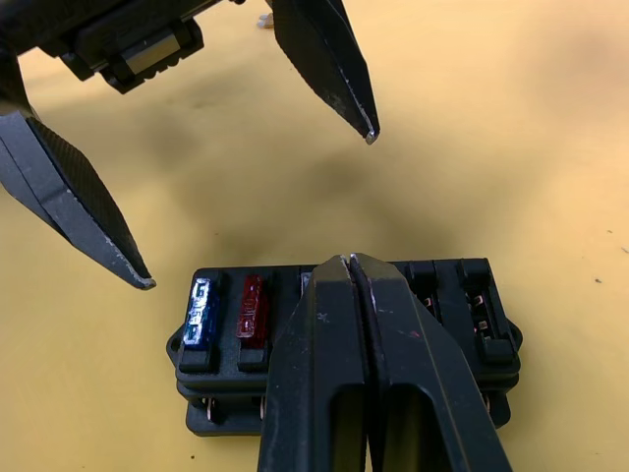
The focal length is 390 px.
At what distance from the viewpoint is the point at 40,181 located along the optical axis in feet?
0.28

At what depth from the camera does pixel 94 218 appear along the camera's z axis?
0.286ft

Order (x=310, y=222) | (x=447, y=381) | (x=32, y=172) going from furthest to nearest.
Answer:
(x=310, y=222) > (x=32, y=172) > (x=447, y=381)

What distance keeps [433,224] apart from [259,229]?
70mm

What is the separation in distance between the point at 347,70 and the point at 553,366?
10.9 cm

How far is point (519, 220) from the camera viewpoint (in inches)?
5.97

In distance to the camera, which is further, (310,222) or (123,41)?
(310,222)

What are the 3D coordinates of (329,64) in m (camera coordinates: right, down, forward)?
(0.005, -0.050, 0.113)

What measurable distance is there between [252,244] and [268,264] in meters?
0.01

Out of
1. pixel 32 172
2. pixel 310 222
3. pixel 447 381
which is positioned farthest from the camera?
pixel 310 222

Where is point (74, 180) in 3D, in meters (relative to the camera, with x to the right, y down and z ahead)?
(-0.056, -0.013, 0.090)

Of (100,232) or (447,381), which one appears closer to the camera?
(447,381)

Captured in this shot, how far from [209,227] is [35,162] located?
0.08 meters

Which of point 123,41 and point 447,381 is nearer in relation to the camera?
point 447,381

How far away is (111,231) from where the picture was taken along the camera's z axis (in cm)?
9.0

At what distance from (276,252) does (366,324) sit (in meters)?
0.09

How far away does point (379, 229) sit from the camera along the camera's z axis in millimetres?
154

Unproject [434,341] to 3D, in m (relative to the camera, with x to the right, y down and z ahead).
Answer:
(0.020, 0.018, 0.064)

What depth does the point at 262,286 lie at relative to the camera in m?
0.12

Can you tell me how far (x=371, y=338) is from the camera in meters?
0.06

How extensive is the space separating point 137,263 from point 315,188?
91 mm

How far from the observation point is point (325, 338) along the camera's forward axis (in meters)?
0.06

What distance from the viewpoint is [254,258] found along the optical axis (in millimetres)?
151
